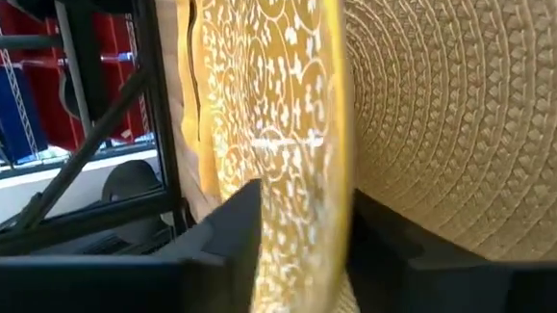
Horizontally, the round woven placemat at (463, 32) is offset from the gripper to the right.
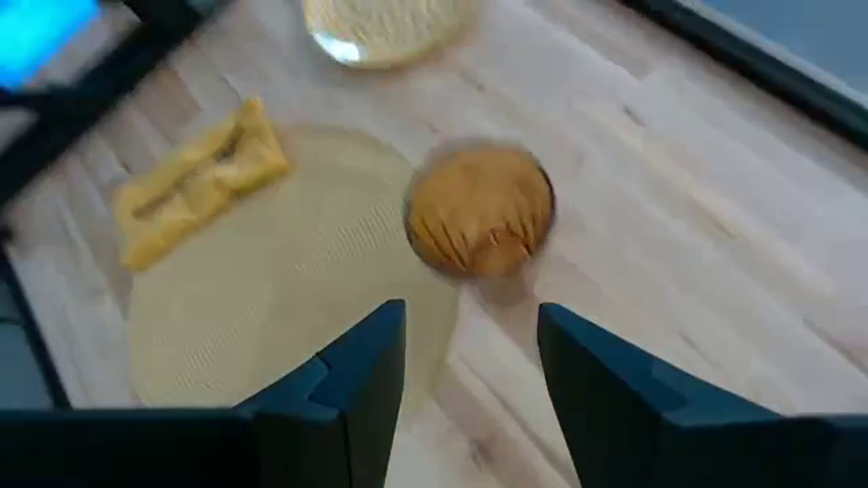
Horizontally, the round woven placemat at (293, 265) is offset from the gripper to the left.
